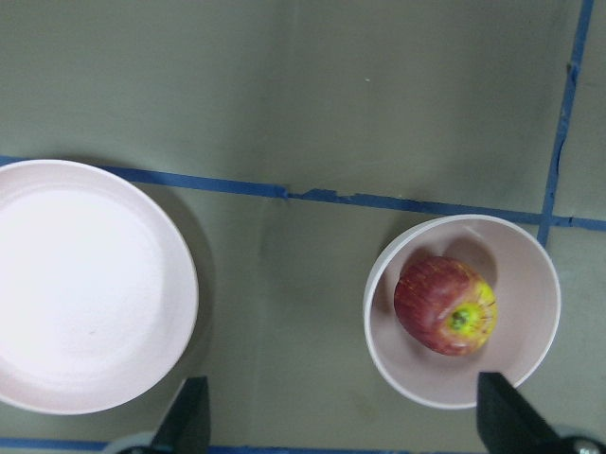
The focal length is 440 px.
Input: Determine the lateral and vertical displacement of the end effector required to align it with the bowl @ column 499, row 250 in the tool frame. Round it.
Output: Right: 14 cm; up: 2 cm.
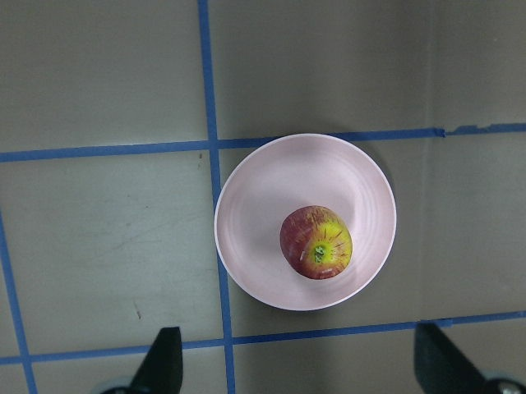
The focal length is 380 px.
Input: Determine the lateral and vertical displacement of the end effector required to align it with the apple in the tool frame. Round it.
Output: Right: 3 cm; up: 0 cm.
